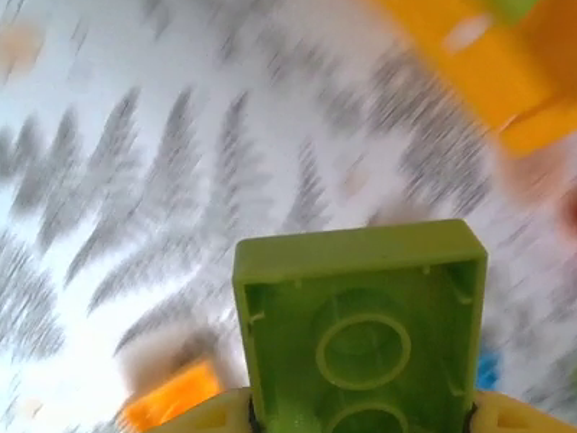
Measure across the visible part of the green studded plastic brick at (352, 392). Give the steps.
Real size ≈ 3.1 cm
Opposite edges: (253, 392), (472, 392)
Apparent size = 472 - 253 = 219 px
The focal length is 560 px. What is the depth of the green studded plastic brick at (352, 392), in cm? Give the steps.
Distance from the camera = focal length * real size / apparent size = 560 * 3.1 / 219 = 7.9 cm
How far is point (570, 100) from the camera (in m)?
0.200
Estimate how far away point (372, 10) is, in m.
0.218
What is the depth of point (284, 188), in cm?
21.7
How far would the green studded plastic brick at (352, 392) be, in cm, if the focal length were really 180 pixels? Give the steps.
Distance from the camera = focal length * real size / apparent size = 180 * 3.1 / 219 = 2.5 cm
